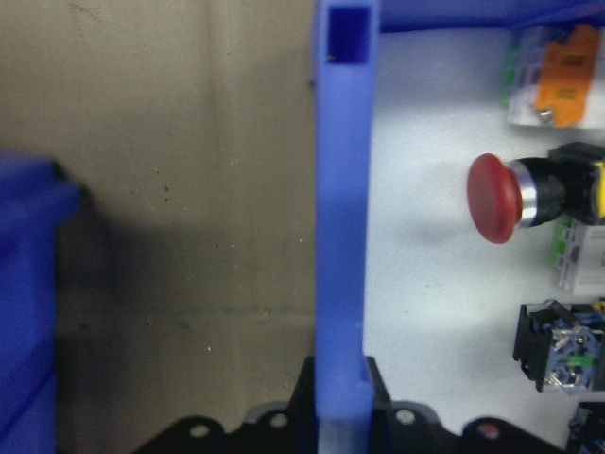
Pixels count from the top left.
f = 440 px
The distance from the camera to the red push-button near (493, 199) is 21 centimeters.
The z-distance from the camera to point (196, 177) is 23 centimeters.
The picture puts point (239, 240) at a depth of 24 centimeters.
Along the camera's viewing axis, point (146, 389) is 27 centimeters out.
